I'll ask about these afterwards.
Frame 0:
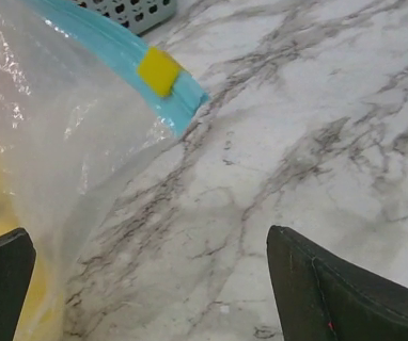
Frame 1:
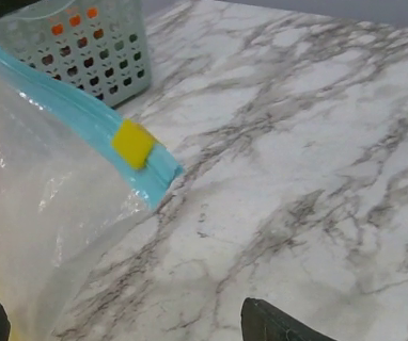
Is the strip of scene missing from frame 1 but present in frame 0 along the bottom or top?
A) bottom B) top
A) bottom
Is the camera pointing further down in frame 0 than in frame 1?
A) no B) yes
B) yes
